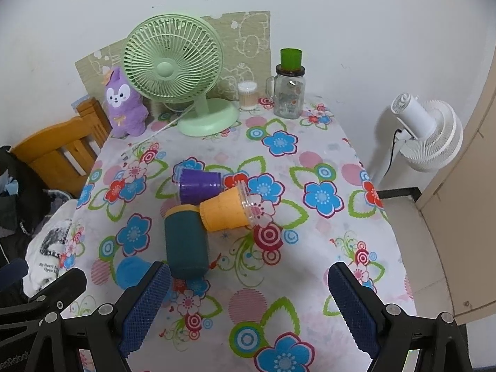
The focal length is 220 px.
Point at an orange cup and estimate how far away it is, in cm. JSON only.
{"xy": [228, 210], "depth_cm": 32.8}
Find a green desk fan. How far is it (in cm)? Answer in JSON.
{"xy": [173, 55], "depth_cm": 31.0}
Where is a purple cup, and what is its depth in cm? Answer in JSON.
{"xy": [198, 186], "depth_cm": 36.4}
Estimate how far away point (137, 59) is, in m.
0.307
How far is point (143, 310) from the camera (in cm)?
8.1
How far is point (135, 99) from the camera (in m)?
0.498
